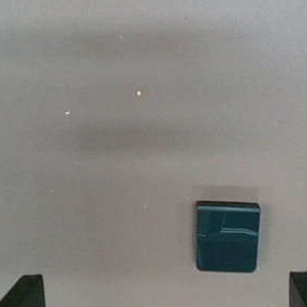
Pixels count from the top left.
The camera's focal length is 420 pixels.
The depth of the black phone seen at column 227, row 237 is 0.474 m.
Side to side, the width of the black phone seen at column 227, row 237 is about 0.071 m.
